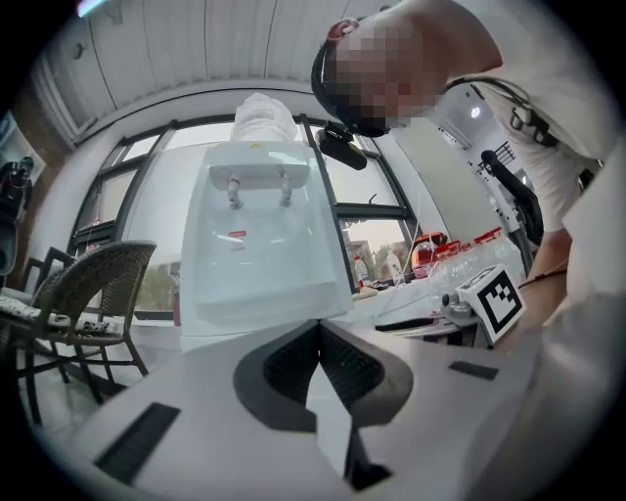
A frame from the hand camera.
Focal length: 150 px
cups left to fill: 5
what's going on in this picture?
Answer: a fisheye view over a gripper shows a white water dispenser by some windows, with a person in a white top leaning in from the right and a woven chair on the left.
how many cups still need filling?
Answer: 5 cups
I want to know how far the dispenser @ [259, 246] is from the spot at pixel [429, 234].
Answer: 135 centimetres
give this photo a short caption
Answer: gripper facing a water dispenser
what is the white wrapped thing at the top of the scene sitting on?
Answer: it's sitting on top of the white water dispenser.
